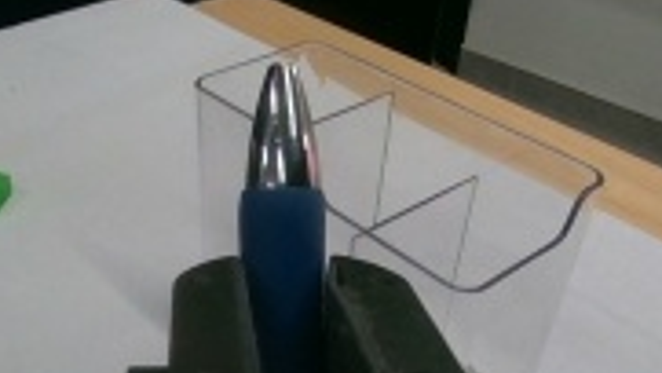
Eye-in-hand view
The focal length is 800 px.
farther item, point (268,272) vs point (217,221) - point (217,221)
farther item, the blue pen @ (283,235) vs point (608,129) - point (608,129)
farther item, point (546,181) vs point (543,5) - point (543,5)
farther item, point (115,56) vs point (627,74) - point (627,74)
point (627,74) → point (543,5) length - 24 centimetres
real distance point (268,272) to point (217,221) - 22 centimetres
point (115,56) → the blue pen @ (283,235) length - 47 centimetres
